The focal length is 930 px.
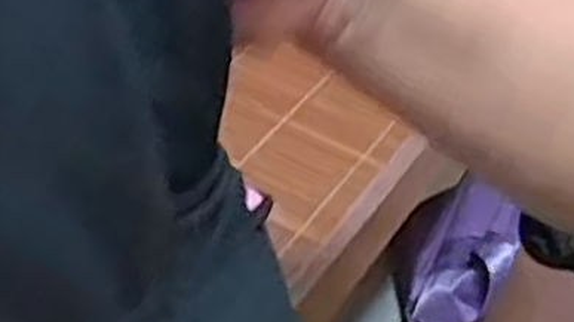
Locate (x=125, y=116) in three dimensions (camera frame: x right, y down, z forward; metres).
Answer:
(-0.045, -0.012, 0.257)

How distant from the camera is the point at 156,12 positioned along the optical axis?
24.9 centimetres

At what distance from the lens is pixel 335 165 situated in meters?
0.60

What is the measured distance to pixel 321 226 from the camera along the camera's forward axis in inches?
22.53

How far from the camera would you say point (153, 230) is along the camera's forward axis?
280 millimetres

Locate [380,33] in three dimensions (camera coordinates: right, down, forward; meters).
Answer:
(0.031, -0.043, 0.308)

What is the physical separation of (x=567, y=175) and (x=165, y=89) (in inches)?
6.35

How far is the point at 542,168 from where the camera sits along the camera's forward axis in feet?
1.12

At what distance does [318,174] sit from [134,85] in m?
0.35

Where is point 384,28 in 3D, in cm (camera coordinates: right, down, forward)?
(3.2, -4.4, 30.7)

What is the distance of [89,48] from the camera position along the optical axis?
9.73 inches

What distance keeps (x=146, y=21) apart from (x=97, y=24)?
0.52 inches

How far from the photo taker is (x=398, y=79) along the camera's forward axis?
0.32 meters

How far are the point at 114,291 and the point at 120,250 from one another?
0.042 ft

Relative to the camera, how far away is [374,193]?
55.1 cm

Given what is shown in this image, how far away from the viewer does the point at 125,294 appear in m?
0.28
